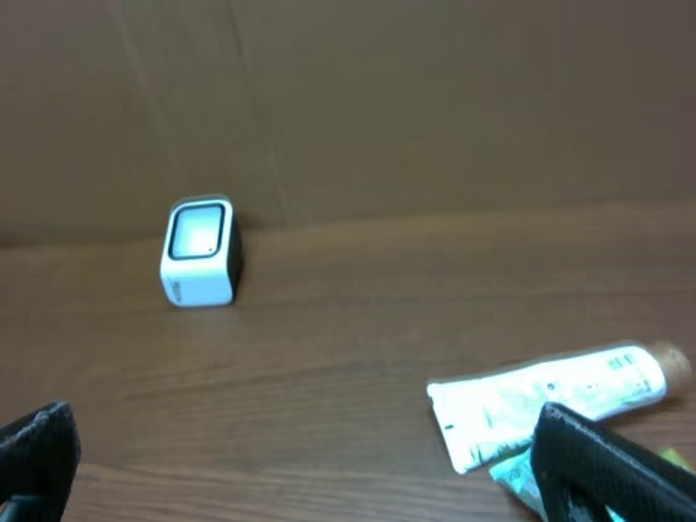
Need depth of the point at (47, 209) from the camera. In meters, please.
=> 0.725 meters
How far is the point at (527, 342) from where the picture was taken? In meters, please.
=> 0.503 meters
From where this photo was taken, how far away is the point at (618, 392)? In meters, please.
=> 0.413 meters
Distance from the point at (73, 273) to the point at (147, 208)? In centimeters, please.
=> 15.3 centimeters
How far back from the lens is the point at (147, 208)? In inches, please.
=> 27.9 inches
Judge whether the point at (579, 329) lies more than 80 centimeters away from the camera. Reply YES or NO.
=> NO
